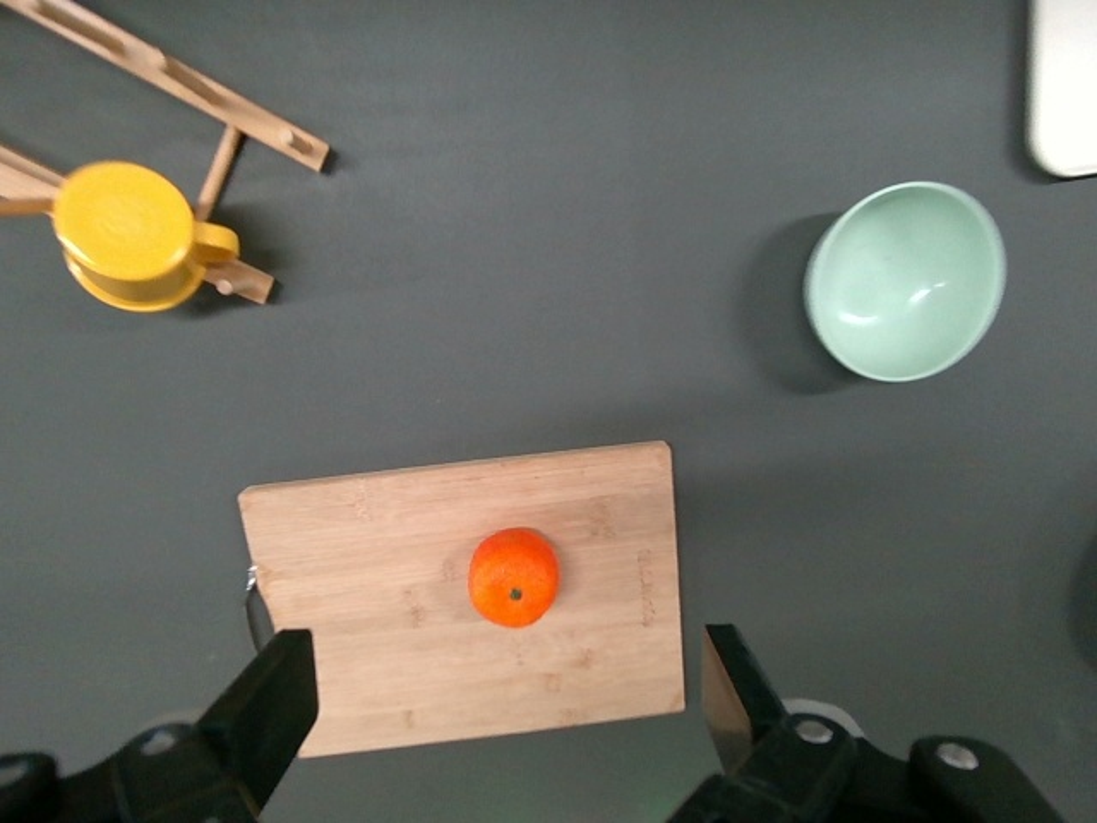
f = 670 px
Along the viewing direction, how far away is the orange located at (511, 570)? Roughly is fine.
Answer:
Looks like 47 cm.
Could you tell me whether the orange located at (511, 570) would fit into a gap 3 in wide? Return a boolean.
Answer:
true
